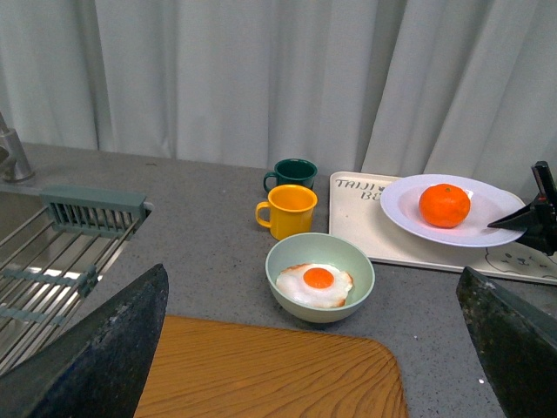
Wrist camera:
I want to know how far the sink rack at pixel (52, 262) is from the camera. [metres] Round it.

0.57 m.

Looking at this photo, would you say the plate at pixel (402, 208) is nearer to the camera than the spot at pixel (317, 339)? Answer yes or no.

No.

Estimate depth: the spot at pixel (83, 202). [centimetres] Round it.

63 cm.

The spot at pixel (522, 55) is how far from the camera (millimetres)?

578 mm.

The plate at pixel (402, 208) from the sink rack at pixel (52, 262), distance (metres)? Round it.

0.59 m.

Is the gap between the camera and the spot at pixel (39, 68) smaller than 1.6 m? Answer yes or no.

Yes.

